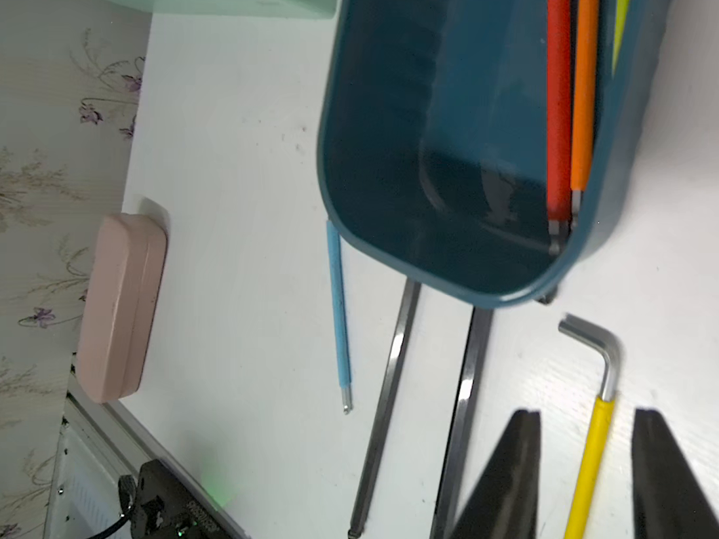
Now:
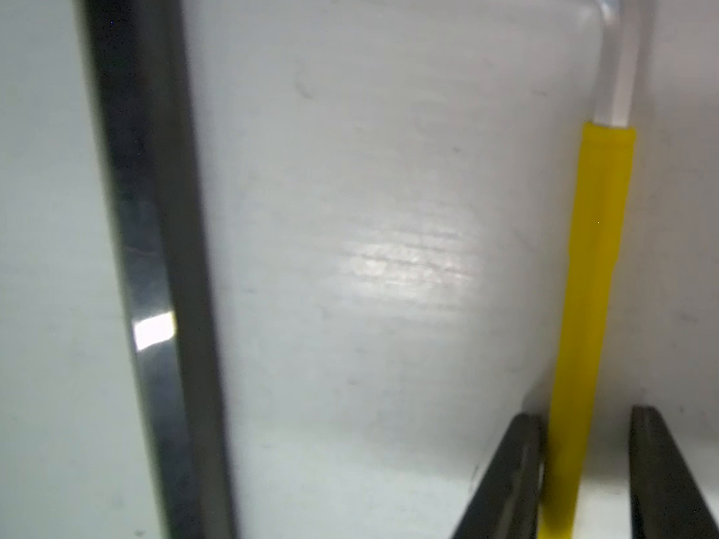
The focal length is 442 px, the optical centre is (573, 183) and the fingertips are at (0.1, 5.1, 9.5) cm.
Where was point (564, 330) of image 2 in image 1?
[584, 455]
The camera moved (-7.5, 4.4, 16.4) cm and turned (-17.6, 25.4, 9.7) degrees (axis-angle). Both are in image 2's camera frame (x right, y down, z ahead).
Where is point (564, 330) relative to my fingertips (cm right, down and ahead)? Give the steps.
Match in image 1: (584, 455)
Lens distortion: small, but non-square pixels can throw off triangulation
Depth ~ 7.5 cm
Right of the camera ~ -0.1 cm
Down from the camera ~ 2.3 cm
From the fingertips = (right, down, depth) - fingertips = (-0.1, 2.3, 7.5) - (0.1, 5.1, 9.5) = (-0.2, -2.8, -2.0) cm
If I closed now, would that point be between the fingertips? no
